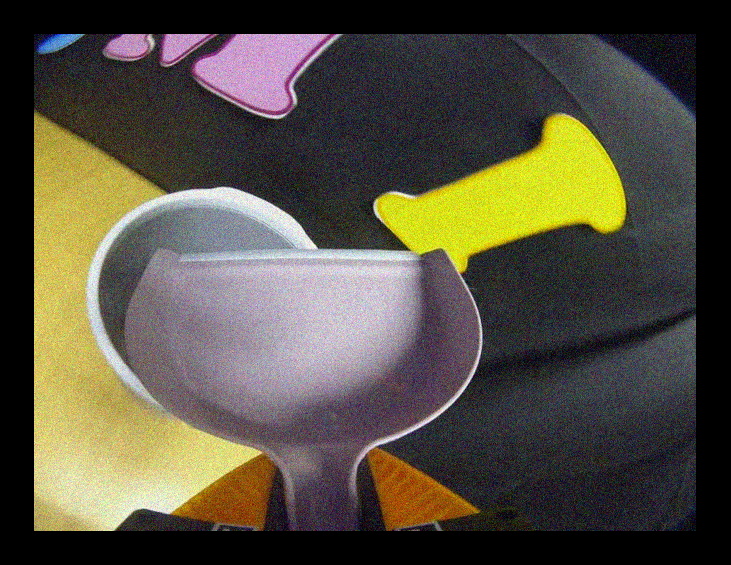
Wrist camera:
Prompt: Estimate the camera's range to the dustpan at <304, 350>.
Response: Around 6.1 in.

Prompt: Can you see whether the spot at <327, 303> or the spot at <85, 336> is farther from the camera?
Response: The spot at <85, 336> is more distant.

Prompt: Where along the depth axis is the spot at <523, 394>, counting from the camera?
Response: I'd say 20.5 in.

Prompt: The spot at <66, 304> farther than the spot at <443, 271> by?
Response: Just about 4.7 in.

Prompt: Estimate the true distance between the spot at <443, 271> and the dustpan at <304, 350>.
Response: The distance is about 3.9 in.

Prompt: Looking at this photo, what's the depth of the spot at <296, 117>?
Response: About 12.7 in from the camera.

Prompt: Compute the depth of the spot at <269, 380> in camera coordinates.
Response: Depth: 5.7 in.

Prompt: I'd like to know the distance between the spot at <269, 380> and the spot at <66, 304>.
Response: Close to 18.0 in.

